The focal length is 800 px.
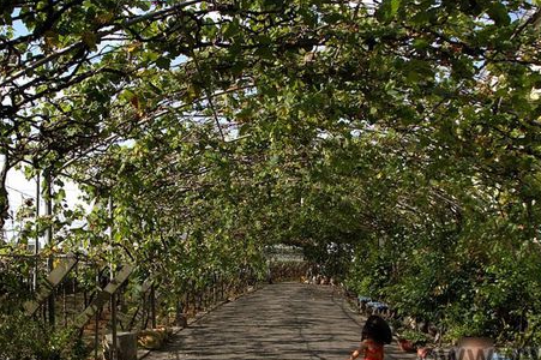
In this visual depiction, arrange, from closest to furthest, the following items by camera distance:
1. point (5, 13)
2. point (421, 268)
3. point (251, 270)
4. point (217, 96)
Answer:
point (5, 13)
point (217, 96)
point (421, 268)
point (251, 270)

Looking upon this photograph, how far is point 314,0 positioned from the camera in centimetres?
575

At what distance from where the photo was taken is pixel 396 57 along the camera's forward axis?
275 inches

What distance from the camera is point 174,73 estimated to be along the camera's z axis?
7805 millimetres

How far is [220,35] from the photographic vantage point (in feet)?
21.1

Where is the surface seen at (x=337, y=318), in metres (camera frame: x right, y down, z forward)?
(2.15, 4.49, 25.96)

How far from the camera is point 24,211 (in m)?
9.23

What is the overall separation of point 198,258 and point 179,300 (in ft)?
10.2

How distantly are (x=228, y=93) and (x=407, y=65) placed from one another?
3494mm

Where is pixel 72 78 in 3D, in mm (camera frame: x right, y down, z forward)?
(-1531, -783, 6147)

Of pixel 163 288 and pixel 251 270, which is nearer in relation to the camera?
pixel 163 288

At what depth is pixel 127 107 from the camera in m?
9.85

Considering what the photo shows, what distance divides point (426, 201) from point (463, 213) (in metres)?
1.72

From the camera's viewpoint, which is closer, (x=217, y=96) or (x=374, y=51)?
(x=374, y=51)

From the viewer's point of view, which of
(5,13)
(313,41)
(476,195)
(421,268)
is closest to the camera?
(5,13)

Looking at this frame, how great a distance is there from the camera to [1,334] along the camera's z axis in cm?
789

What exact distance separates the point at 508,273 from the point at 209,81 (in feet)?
15.2

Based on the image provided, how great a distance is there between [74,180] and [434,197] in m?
7.11

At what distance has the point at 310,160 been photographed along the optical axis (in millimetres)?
13169

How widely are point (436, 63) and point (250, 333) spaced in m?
14.3

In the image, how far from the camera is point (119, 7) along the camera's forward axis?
5457 millimetres

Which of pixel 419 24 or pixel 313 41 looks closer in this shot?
pixel 419 24

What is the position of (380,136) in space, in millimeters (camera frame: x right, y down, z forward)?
(1548, -606, 11725)
